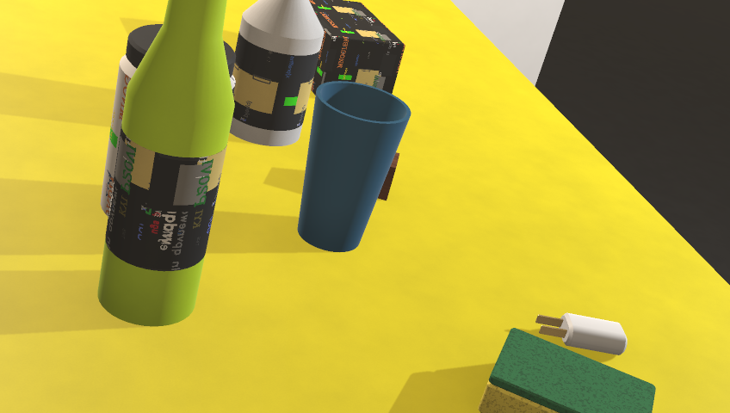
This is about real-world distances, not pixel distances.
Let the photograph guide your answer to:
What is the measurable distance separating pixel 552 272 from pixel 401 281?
0.138m

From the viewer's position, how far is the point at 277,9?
0.809 metres

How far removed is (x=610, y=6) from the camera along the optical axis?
4540 mm

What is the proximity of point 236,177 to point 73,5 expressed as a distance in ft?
1.201

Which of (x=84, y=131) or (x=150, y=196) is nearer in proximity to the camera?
(x=150, y=196)

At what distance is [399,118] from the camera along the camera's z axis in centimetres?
71.0

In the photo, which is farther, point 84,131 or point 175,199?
point 84,131

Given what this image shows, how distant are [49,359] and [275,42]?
353 millimetres

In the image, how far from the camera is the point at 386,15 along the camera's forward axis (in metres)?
1.275

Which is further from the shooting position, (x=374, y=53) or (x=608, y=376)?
(x=374, y=53)

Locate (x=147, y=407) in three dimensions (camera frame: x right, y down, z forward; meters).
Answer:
(-0.116, 0.108, 0.533)

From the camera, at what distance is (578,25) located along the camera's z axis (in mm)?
4099

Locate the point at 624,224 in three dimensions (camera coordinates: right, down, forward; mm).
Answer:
(232, 16, 890)

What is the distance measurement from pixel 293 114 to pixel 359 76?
0.147 m

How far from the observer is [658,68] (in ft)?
12.535

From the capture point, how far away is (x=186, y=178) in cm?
55.1

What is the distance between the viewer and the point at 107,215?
679 mm
